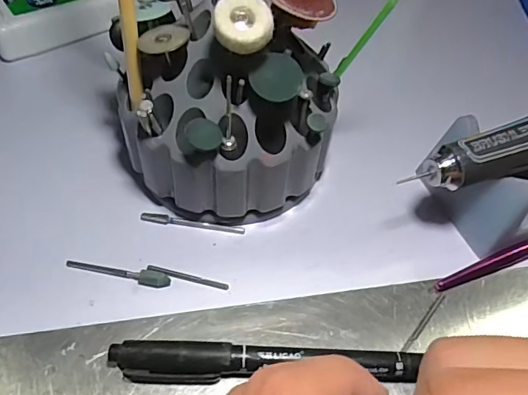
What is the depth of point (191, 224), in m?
0.233
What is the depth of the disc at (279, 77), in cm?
19.2
